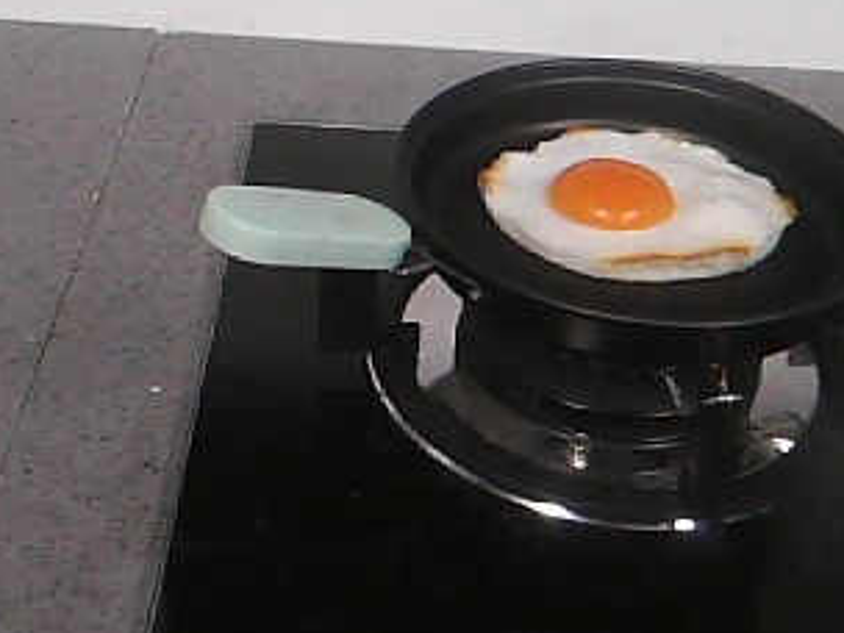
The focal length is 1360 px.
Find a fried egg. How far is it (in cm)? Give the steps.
Location: (631, 206)
Edge pixels: (483, 198), (791, 213)
Size in pixels = sqrt((791 - 483)^2 + (213 - 198)^2) = 308 px
Physical size ≈ 10.5 cm
Depth = focal length * physical size / size in pixels = 1360 * 10.5 / 308 = 46.4 cm
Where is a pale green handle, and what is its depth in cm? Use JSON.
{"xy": [262, 223], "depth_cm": 36.6}
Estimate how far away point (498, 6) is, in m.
0.714
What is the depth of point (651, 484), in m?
0.438
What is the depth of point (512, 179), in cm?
46.9
